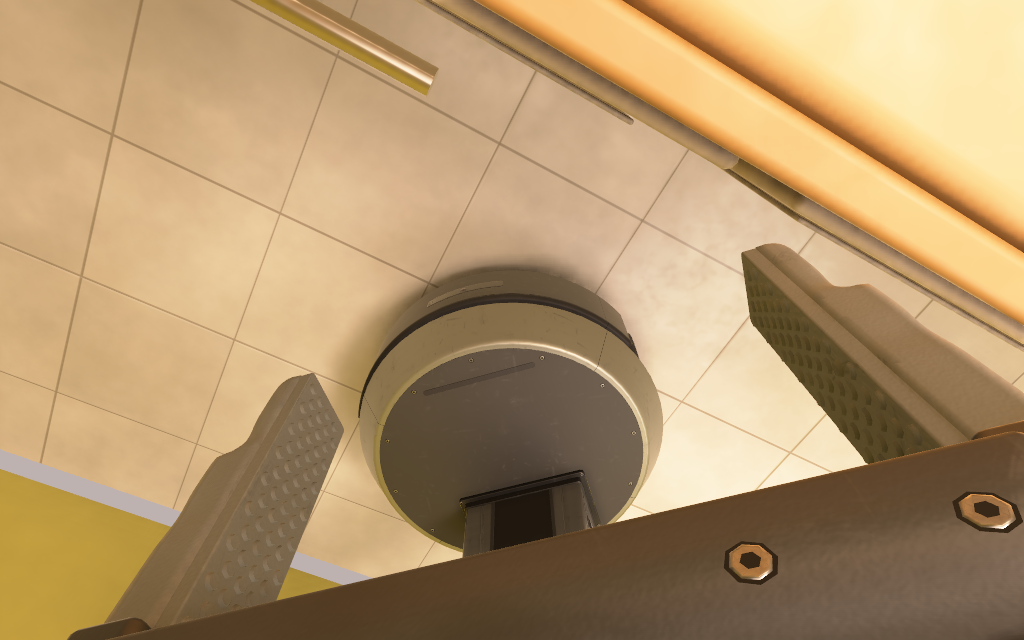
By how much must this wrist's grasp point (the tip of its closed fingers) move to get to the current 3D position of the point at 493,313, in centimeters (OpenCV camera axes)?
(-3.4, -1.7, 80.2)

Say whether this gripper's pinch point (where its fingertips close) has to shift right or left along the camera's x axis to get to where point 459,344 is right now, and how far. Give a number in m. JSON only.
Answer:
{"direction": "left", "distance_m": 0.087}

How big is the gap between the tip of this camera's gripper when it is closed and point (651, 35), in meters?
0.080

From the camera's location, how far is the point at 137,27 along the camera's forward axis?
3.119 ft

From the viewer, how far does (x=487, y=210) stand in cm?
108.9

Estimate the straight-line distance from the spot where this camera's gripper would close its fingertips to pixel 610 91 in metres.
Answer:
0.126

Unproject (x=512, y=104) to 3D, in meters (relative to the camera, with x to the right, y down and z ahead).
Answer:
(0.001, -0.367, 1.006)

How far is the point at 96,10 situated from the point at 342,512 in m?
1.099

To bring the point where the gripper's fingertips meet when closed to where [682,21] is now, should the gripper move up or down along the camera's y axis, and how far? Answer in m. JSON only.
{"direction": "up", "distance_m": 0.077}

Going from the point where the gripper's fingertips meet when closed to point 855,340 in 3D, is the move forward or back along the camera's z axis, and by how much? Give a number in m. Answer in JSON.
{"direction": "back", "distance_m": 0.053}

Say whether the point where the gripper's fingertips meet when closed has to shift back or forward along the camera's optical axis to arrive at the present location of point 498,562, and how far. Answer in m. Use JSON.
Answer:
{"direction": "back", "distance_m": 0.089}

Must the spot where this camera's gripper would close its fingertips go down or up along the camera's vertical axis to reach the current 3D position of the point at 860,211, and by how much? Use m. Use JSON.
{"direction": "up", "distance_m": 0.036}

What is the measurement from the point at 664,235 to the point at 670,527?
110.0 centimetres

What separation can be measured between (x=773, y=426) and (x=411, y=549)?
91.2 cm

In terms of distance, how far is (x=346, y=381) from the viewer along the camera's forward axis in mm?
1254

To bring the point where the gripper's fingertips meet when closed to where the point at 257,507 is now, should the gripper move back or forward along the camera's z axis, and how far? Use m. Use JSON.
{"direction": "back", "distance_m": 0.036}

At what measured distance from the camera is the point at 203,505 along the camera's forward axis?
0.375ft

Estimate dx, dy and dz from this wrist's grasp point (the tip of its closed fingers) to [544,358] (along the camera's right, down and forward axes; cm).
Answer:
(4.7, 5.4, 78.3)

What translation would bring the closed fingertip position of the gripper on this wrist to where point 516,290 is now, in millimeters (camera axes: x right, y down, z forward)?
(3, -57, 845)

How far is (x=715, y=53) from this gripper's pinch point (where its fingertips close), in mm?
85
